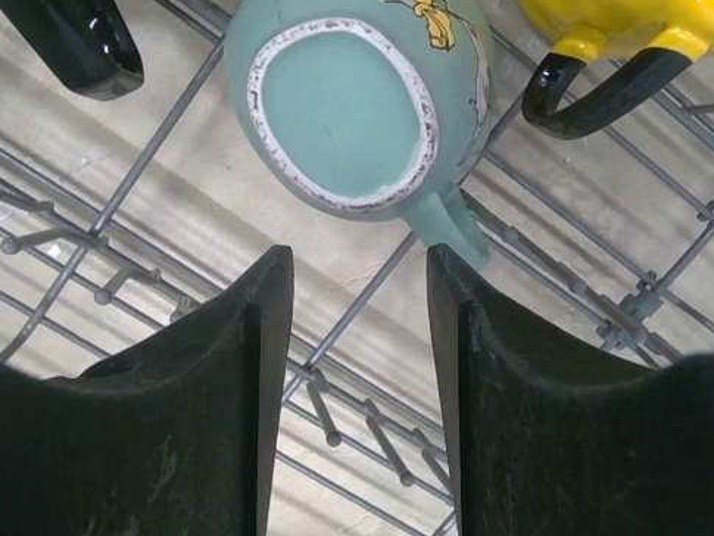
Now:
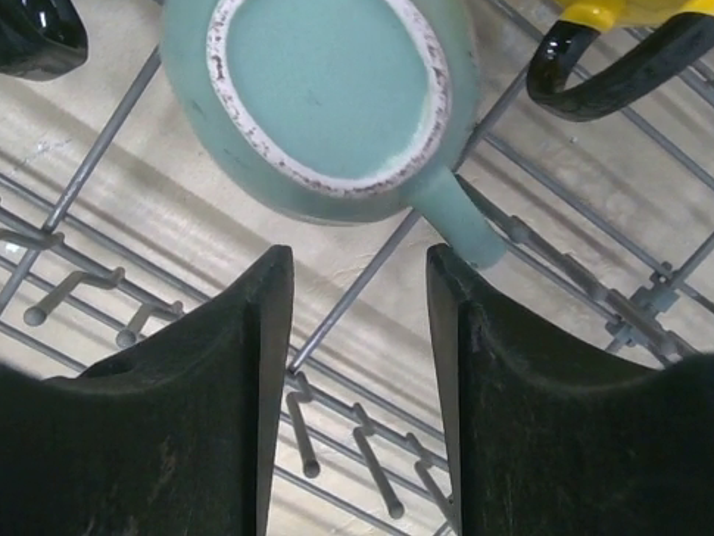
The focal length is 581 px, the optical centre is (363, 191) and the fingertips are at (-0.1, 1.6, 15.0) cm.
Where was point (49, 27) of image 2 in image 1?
[113, 55]
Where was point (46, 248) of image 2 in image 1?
[93, 248]
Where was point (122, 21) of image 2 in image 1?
[162, 49]
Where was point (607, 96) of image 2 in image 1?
[590, 116]
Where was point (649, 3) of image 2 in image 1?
[626, 39]
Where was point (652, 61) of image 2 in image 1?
[627, 88]
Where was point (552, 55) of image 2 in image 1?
[545, 83]
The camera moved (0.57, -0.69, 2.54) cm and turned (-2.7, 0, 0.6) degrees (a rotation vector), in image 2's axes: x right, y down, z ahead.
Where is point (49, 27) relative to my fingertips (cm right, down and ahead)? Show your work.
Match in image 1: (113, 55)
Lens distortion: small
Without the rotation = (113, 55) rotated by (2.7, 0, -0.6) degrees = (108, 28)
Shift in x = 108 − 49 = 59 px
Pixels from centre = 108 − 363 = -255 px
Depth = (focal length × move right − pixels from centre × move ahead) / shift = (581 × 0.57 − (-255) × 2.54) / 59 = (331.17 − (-647.7)) / 59 = 978.87 / 59 = 16.6 cm
Right of the camera ≈ -9.1 cm
Down from the camera ≈ -4.8 cm
From the fingertips = (right, down, depth) − fingertips = (-9.1, -4.8, 16.6) − (-0.1, 1.6, 15.0) = (-9.0, -6.4, 1.6) cm
Between the fingers? no
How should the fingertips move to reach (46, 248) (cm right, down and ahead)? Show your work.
Match in image 1: (93, 248)
Lens distortion: small
Without the rotation = (93, 248) rotated by (2.7, 0, -0.6) degrees = (94, 223)
Shift in x = 94 − 46 = 48 px
Pixels from centre = 94 − 363 = -269 px
Depth = (focal length × move right − pixels from centre × move ahead) / shift = (581 × 0.57 − (-269) × 2.54) / 48 = (331.17 − (-683.26)) / 48 = 1014.43 / 48 = 21.1 cm
Right of the camera = (x − centre x) × depth / focal length = (46 − 363) × 21.1 / 581 = -11.5 cm
Down from the camera = (y − centre y) × depth / focal length = (248 − 191) × 21.1 / 581 = 2.1 cm
From the fingertips = (right, down, depth) − fingertips = (-11.5, 2.1, 21.1) − (-0.1, 1.6, 15.0) = (-11.4, 0.5, 6.1) cm
Between the fingers? no
